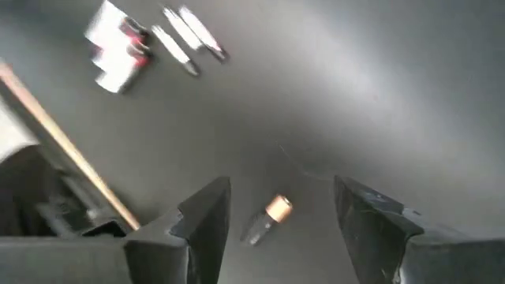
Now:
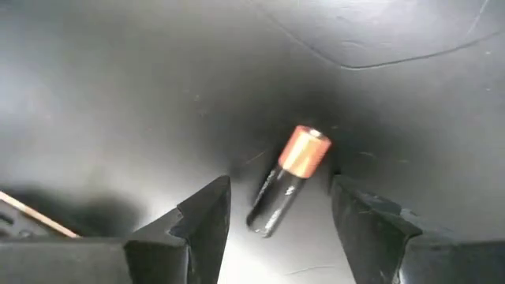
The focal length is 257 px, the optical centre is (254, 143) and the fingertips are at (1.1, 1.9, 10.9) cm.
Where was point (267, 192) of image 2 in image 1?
[255, 223]
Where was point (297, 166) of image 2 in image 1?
[275, 215]
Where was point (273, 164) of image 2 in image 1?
[262, 206]
